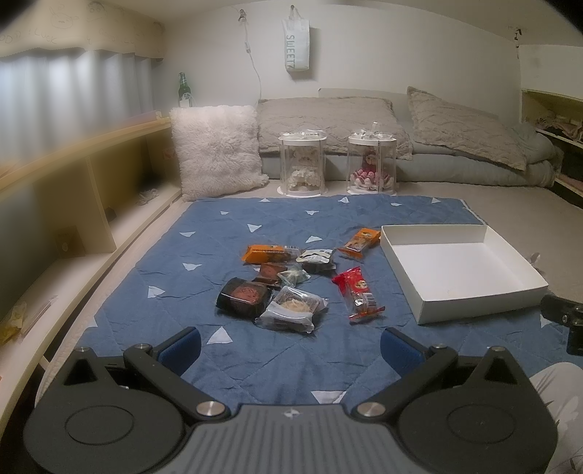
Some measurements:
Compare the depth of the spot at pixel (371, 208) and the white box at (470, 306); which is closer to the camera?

The white box at (470, 306) is nearer.

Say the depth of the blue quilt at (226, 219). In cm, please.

Close to 76.2 cm.

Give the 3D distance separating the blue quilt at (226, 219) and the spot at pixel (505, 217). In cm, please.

It's about 98.9 cm.

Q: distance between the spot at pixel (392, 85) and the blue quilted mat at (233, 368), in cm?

Approximately 156.3 cm.

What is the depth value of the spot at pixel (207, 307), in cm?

That's 44.1 cm.

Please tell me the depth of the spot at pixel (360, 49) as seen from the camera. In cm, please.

I'd estimate 108.8 cm.

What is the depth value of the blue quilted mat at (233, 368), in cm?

It's about 33.9 cm away.

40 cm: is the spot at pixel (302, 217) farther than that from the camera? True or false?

true

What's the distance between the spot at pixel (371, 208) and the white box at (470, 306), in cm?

The distance is about 49.2 cm.

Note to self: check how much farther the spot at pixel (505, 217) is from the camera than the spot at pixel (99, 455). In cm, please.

Close to 73.5 cm.

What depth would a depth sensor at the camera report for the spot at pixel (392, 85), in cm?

Around 119.4 cm.

